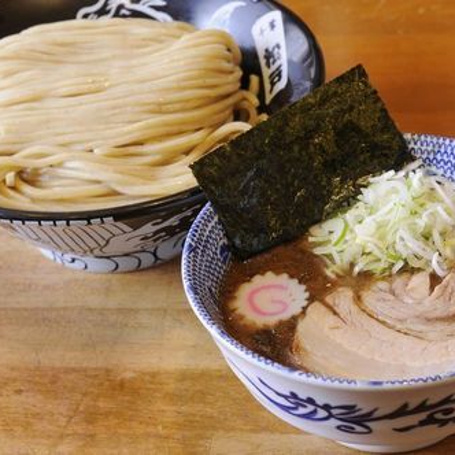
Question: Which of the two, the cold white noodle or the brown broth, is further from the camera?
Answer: the cold white noodle

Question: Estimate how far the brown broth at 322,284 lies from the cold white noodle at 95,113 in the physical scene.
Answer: 15.7 centimetres

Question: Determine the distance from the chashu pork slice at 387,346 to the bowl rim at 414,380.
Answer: 4.5 centimetres

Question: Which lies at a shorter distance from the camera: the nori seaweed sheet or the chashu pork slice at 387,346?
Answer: the chashu pork slice

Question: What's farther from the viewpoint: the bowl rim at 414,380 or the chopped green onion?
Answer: the chopped green onion

